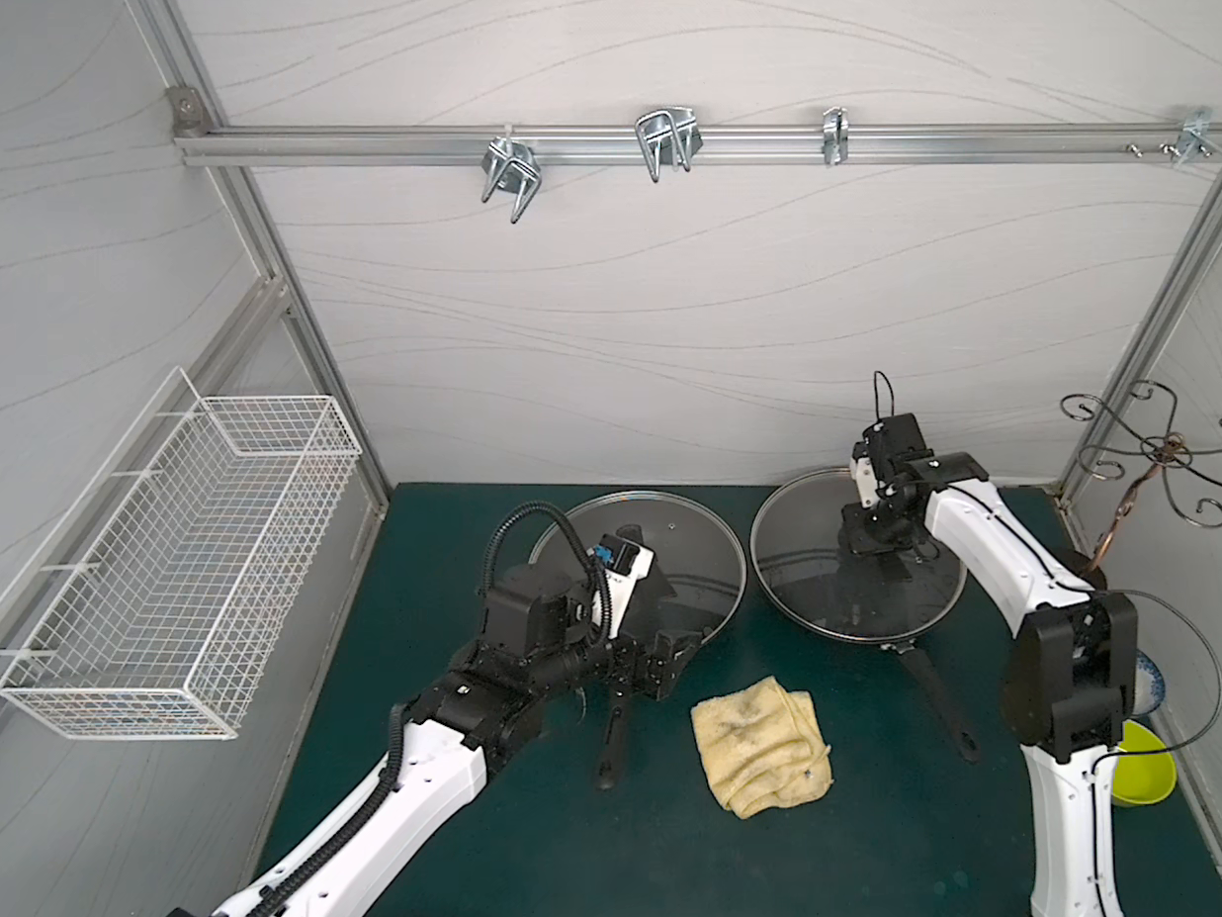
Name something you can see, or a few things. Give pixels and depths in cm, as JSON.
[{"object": "yellow cleaning cloth", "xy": [762, 747], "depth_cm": 92.3}, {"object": "black base copper hook stand", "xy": [1156, 446], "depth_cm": 84.4}]
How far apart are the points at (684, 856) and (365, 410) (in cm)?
82.0
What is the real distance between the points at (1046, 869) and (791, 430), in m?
0.78
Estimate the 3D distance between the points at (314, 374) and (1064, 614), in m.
1.02
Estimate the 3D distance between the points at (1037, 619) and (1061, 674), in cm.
4.7
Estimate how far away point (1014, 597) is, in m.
0.62
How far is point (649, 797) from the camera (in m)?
0.90
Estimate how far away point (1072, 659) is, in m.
0.58
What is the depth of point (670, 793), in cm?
90.3
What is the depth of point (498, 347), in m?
1.05
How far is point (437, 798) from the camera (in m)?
0.50
